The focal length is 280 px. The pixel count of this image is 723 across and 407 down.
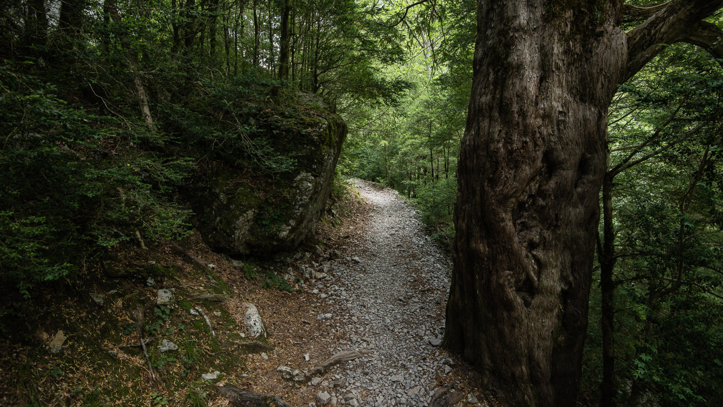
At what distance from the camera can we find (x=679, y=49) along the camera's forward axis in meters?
5.01

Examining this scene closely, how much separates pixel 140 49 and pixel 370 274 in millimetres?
6485

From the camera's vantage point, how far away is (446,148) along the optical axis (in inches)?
555

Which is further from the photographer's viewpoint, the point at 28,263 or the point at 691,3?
the point at 691,3

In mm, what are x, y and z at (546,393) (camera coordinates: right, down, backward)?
(2474, 2543, -3721)

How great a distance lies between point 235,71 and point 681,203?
9216 mm

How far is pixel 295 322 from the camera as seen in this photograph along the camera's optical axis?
5547mm

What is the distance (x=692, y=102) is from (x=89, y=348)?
7099 mm

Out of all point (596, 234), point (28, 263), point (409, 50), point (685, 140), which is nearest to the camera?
point (28, 263)

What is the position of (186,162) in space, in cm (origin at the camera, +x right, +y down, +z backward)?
(-285, -66, -451)

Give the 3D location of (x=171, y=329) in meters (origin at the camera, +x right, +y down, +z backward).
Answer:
(-2.61, 1.72, -3.81)

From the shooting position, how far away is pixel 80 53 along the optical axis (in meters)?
3.44

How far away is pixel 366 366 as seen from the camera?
4.59 m

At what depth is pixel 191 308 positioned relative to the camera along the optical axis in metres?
4.30

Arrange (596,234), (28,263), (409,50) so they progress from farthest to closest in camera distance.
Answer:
(409,50) → (596,234) → (28,263)

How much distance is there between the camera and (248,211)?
618cm

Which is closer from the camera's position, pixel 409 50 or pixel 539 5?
pixel 539 5

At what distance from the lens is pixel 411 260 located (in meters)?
8.54

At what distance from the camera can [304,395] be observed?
13.1 feet

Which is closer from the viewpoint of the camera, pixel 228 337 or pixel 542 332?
pixel 542 332

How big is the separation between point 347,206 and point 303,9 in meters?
7.54

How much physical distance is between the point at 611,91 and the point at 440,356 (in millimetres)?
4635

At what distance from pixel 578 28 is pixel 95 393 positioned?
6.84m
